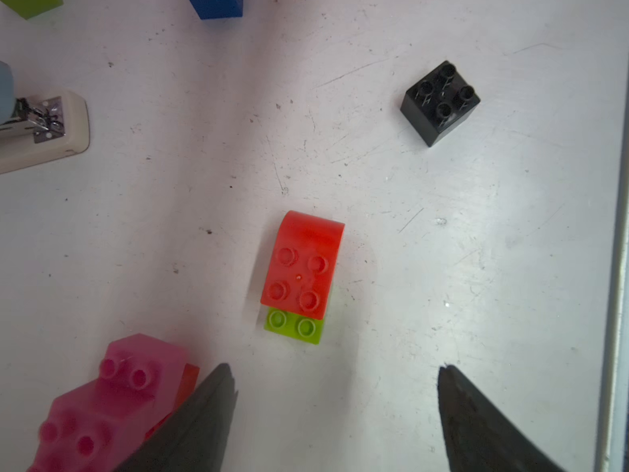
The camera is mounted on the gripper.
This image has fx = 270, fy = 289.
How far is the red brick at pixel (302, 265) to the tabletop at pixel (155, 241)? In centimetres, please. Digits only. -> 10.9
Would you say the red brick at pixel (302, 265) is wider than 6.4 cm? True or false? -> false
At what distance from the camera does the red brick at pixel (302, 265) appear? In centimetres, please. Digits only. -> 13.4
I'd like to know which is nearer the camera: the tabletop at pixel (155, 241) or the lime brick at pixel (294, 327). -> lime brick
